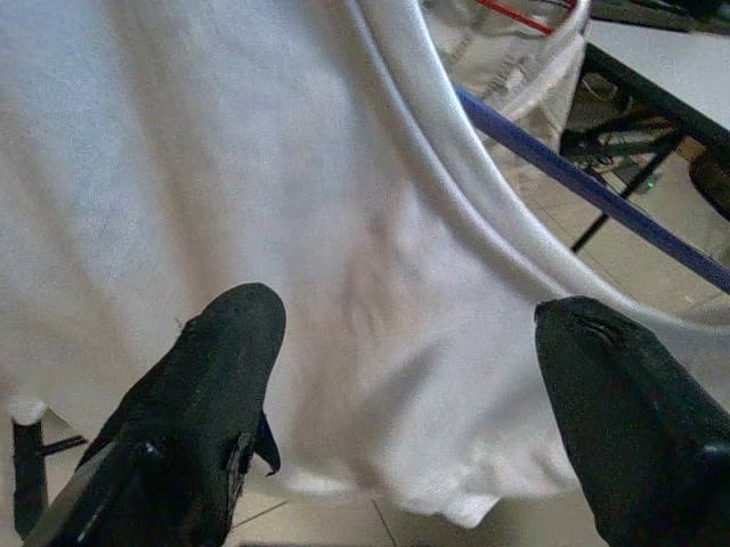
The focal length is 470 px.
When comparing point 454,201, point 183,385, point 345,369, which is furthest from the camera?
point 345,369

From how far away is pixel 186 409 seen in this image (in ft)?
0.20

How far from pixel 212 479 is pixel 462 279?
0.12m

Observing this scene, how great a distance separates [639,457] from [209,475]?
6.1 cm

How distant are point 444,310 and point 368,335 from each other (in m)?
0.04

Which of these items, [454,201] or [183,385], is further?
[454,201]

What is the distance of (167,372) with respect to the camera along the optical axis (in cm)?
6.8

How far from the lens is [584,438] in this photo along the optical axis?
0.08m

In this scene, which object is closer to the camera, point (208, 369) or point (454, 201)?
point (208, 369)

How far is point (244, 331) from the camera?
0.08 meters

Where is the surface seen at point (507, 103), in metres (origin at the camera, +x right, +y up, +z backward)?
(0.169, 0.204, -0.554)

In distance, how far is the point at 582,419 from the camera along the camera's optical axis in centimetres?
8.1

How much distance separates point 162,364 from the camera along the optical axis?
7.1cm

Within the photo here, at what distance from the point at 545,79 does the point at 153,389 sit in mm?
570

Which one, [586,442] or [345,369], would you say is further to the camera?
[345,369]

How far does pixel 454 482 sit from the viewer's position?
9.78 inches

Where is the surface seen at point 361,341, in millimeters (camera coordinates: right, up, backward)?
(-2, -29, -197)

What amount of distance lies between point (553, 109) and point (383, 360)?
0.53 metres

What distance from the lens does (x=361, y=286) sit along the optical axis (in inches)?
7.18

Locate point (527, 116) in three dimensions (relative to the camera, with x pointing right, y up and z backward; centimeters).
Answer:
(21.1, 20.5, -60.3)

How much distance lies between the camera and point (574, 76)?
1.820ft

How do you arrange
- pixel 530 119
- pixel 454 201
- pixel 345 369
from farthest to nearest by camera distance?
pixel 530 119 → pixel 345 369 → pixel 454 201

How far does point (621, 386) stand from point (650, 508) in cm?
1.6
